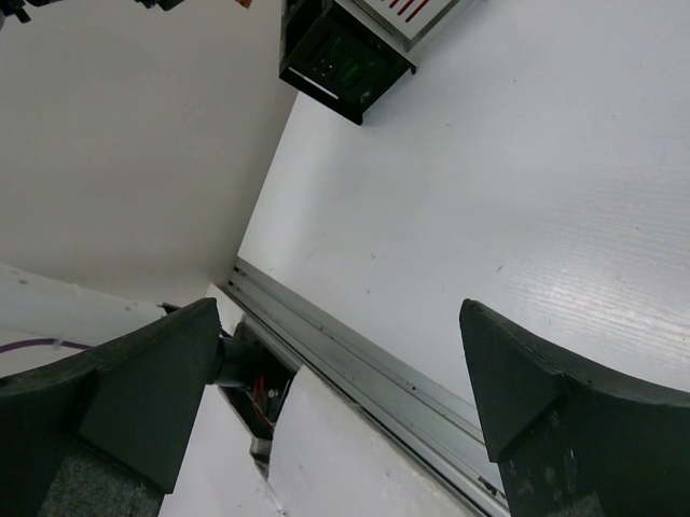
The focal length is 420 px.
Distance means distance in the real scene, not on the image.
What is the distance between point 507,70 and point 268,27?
56.9 centimetres

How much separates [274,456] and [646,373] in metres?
0.415

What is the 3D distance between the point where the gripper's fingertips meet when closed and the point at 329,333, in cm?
36.7

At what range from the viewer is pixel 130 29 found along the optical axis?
68.5cm

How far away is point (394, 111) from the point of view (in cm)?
52.8

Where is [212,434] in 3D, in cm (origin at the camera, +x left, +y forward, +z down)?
(22.3, 66.0, 28.2)

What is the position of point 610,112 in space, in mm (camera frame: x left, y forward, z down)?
(-188, 307, -105)

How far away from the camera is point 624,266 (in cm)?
27.0

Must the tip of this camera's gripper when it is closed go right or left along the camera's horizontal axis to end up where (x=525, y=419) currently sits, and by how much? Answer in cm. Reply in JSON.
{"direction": "right", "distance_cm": 4.3}

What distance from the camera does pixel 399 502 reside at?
1.141 feet

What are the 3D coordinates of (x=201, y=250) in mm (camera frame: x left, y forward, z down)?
(296, 815, -10)

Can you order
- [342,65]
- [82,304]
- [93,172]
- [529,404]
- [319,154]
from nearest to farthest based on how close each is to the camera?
[529,404], [82,304], [342,65], [319,154], [93,172]

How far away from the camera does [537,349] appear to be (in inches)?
3.81

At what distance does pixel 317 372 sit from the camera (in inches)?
19.91

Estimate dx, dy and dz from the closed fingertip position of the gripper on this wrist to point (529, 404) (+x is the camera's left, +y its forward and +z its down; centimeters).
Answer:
(-4.3, -5.9, 1.3)

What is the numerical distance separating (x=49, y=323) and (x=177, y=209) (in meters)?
0.386

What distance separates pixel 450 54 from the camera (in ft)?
1.549

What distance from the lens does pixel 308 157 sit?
679 millimetres

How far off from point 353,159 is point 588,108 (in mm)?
309

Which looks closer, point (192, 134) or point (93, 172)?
point (93, 172)

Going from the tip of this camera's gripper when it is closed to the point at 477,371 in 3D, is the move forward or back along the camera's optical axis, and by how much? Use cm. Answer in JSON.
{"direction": "back", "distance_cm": 2.0}

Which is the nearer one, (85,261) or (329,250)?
(329,250)

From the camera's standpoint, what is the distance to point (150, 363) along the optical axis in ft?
0.331

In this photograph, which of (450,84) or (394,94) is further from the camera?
(394,94)

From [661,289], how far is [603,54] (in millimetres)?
192

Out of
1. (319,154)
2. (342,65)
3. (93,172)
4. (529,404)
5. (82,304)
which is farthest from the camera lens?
(93,172)

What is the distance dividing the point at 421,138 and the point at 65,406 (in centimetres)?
44.7
